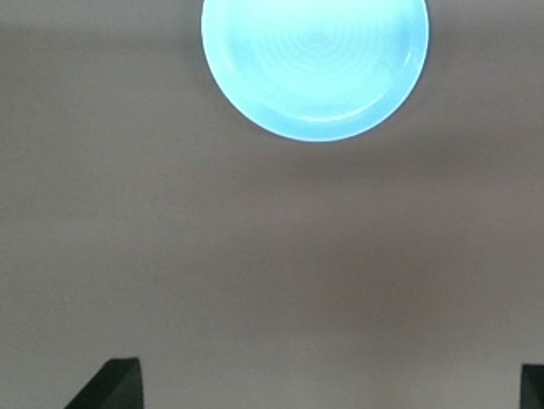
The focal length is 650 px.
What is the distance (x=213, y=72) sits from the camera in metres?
0.552

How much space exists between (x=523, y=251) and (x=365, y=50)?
0.802 feet

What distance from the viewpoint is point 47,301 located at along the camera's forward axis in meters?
0.678

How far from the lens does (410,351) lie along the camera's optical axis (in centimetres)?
64.9

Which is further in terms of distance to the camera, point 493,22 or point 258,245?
point 258,245

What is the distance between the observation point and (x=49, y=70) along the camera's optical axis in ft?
1.911

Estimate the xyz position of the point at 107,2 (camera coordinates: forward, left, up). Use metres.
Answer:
(0.551, 0.136, 0.169)

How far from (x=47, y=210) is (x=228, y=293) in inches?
7.24

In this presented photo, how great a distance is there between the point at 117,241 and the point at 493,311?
367 mm

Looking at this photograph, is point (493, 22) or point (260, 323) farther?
point (260, 323)

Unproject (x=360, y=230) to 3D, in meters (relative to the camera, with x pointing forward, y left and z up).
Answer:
(0.603, -0.083, -0.024)

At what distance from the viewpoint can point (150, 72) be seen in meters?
0.570

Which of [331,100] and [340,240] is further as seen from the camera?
[340,240]

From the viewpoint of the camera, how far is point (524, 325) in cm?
62.1

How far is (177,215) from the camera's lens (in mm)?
622

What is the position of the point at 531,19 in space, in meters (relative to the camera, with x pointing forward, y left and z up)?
(0.504, -0.217, 0.155)

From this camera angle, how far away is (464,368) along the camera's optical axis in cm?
64.9

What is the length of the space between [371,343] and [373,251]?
0.102 m

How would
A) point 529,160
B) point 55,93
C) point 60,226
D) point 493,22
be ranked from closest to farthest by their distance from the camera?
point 493,22, point 529,160, point 55,93, point 60,226

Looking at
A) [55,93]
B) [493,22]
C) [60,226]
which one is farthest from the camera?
[60,226]

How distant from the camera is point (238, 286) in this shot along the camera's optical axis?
0.644m

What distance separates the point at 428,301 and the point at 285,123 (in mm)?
225

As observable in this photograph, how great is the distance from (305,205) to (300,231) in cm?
2.8
